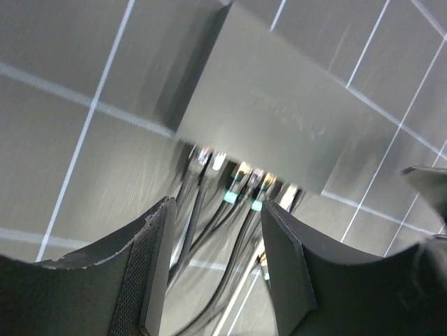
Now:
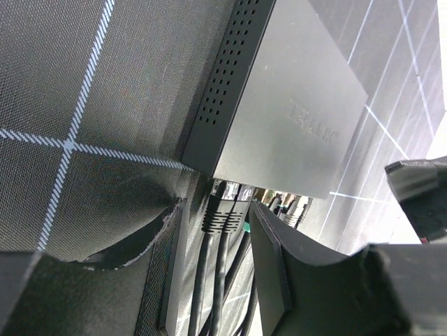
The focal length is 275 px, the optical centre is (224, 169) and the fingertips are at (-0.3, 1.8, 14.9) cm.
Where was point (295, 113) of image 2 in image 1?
[260, 102]
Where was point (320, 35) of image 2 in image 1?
[281, 48]
